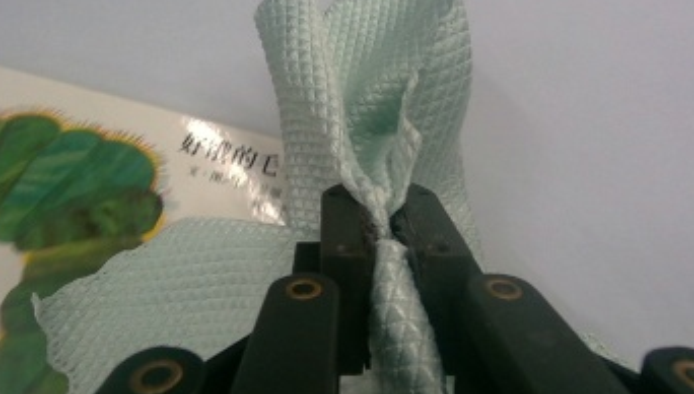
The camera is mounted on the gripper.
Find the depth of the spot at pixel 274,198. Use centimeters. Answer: 15 cm
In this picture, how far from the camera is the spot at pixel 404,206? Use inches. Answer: 4 in
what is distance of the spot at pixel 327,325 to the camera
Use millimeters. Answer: 62 mm
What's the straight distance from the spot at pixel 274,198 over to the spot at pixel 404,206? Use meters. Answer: 0.07 m
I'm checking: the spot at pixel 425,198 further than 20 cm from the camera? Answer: no
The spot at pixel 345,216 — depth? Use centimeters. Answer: 9 cm
